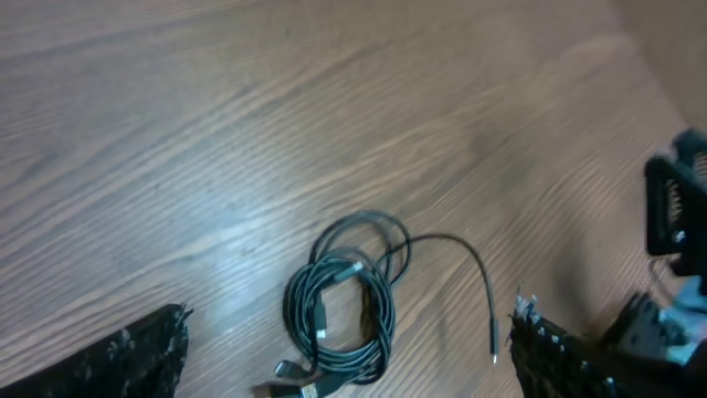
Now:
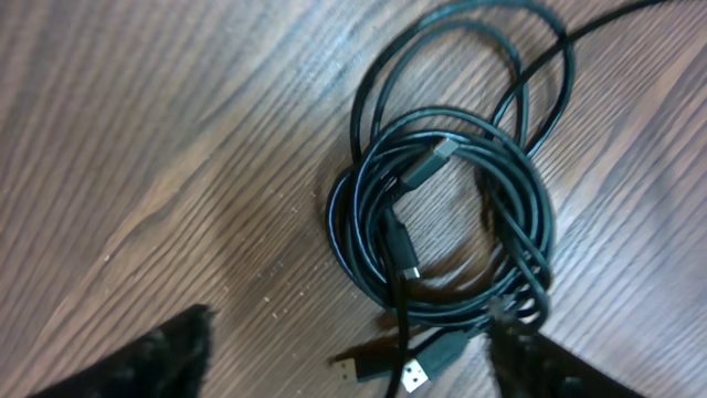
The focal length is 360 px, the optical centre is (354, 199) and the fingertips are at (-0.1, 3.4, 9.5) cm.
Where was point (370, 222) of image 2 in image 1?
[310, 297]
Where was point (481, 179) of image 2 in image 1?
[366, 292]
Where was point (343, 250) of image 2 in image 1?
[290, 309]
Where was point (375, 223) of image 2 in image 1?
[312, 298]
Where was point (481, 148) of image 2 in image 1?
[370, 275]
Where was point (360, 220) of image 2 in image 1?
[306, 294]
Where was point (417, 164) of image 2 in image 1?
[342, 271]
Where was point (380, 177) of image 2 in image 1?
[322, 274]
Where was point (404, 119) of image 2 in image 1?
[340, 250]
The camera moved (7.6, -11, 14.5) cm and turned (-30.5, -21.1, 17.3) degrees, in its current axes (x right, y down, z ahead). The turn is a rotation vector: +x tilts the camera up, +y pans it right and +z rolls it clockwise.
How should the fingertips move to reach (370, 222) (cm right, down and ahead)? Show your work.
Match in image 1: (310, 297)
Lens distortion: small
With the camera's turn undone = (310, 297) rotated by (30.5, 21.1, -17.3) degrees = (448, 89)
Parallax in y = 89 - 222 = -133 px
Pixels from centre = 89 - 199 = -110 px
Depth = (focal length * move down - pixels from centre * move ahead) / parallax = (360 * (-11) - (-110) * 14.5) / (-133) = (-3960 - (-1595)) / (-133) = -2365 / (-133) = 17.8 cm
Right of the camera = (x - centre x) * depth / focal length = (370 - 354) * 17.8 / 360 = 0.8 cm
Down from the camera = (y - centre y) * depth / focal length = (222 - 199) * 17.8 / 360 = 1.1 cm
From the fingertips = (right, down, depth) - fingertips = (0.8, 1.1, 17.8) - (-0.1, 3.4, 9.5) = (0.9, -2.3, 8.3) cm
Between the fingers? no
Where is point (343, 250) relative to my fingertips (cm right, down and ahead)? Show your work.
Match in image 1: (290, 309)
Lens distortion: small
With the camera's turn undone = (290, 309) rotated by (30.5, 21.1, -17.3) degrees = (431, 107)
Parallax in y = 107 - 250 = -143 px
Pixels from centre = 107 - 199 = -92 px
Depth = (focal length * move down - pixels from centre * move ahead) / parallax = (360 * (-11) - (-92) * 14.5) / (-143) = (-3960 - (-1334)) / (-143) = -2626 / (-143) = 18.4 cm
Right of the camera = (x - centre x) * depth / focal length = (343 - 354) * 18.4 / 360 = -0.6 cm
Down from the camera = (y - centre y) * depth / focal length = (250 - 199) * 18.4 / 360 = 2.6 cm
From the fingertips = (right, down, depth) - fingertips = (-0.6, 2.6, 18.4) - (-0.1, 3.4, 9.5) = (-0.5, -0.8, 8.9) cm
Between the fingers? no
